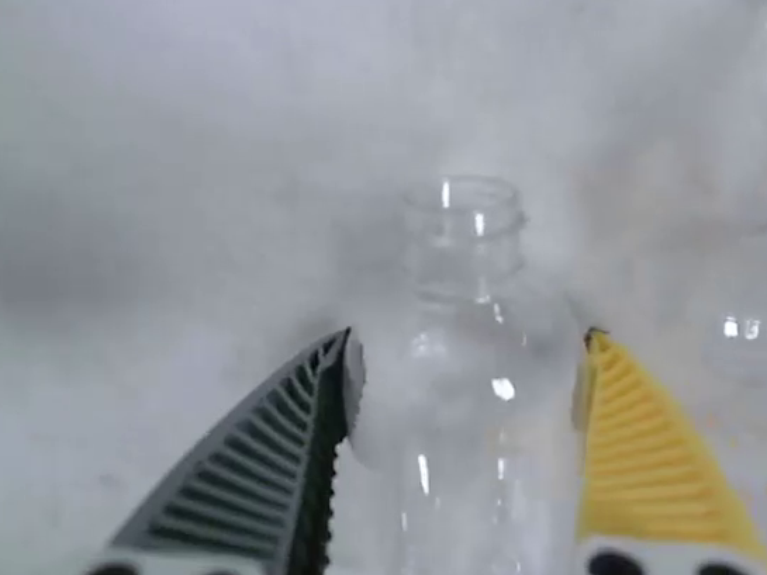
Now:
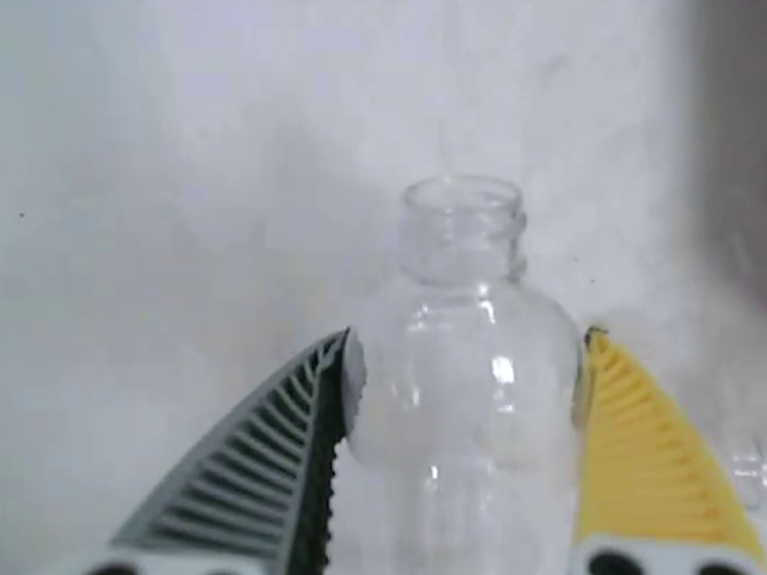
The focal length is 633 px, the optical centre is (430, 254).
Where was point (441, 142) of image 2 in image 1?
[275, 30]
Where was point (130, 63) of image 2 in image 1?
out of view
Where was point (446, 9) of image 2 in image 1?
out of view
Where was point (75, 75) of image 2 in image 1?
out of view
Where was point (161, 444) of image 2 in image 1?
[5, 460]
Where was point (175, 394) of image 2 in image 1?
out of view
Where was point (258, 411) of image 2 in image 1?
on the gripper
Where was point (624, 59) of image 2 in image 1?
out of view
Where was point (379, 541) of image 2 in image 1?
hidden
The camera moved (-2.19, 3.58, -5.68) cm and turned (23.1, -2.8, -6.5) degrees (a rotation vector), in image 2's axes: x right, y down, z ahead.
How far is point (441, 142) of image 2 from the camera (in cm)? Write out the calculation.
Match in image 1: (275, 30)
Lens distortion: small
With the camera's turn undone = (275, 30) rotated by (-23.1, 2.8, 6.5) degrees = (326, 281)
Disparity in y = 281 - 142 = 139 px
Pixels from centre = 281 - 254 = 27 px
Depth = (focal length * move down - pixels from centre * move ahead) / disparity = (633 * 3.58 - 27 * (-5.68)) / 139 = (2266.14 - (-153.36)) / 139 = 2419.5 / 139 = 17.4 cm
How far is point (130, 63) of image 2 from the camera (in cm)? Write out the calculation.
Match in image 1: out of view, so can't triangulate
Depth ~ 18.0 cm
